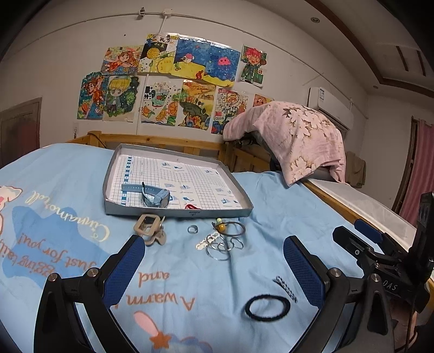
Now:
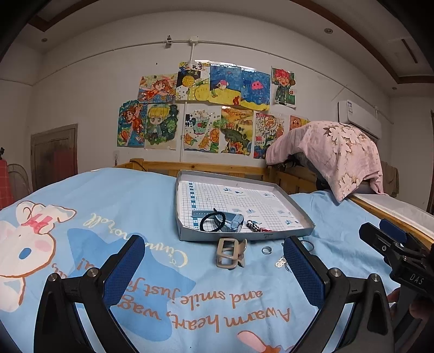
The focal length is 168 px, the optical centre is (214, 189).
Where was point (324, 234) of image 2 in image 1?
[263, 217]
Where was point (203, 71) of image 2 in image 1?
[170, 44]
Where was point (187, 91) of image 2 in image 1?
[150, 63]
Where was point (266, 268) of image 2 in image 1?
[184, 249]
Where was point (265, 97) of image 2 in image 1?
[231, 74]
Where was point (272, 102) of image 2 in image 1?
[237, 79]
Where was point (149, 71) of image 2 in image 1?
[115, 43]
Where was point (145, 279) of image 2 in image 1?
[68, 251]
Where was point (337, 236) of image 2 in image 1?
[277, 221]
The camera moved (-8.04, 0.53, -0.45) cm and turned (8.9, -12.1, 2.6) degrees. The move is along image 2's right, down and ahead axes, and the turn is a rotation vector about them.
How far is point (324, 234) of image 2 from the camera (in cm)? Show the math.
Match in image 1: (263, 217)
Lens distortion: too large to triangulate
Estimated depth ≈ 35.9 cm
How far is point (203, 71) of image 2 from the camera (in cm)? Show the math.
Match in image 1: (170, 44)
Lens distortion: too large to triangulate
Estimated depth ≈ 106.3 cm
